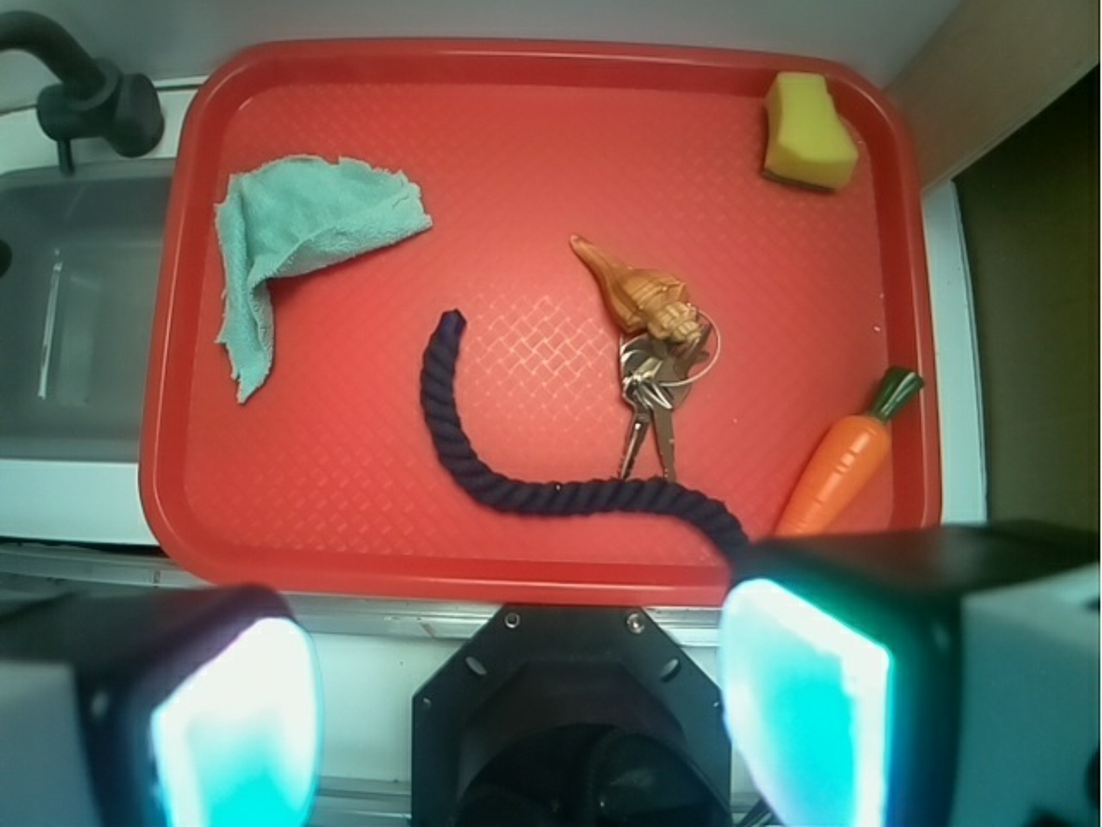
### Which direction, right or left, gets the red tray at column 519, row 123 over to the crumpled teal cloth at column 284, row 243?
Left

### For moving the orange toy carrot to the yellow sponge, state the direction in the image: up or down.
Up

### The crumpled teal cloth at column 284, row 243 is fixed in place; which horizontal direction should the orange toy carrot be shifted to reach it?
Left

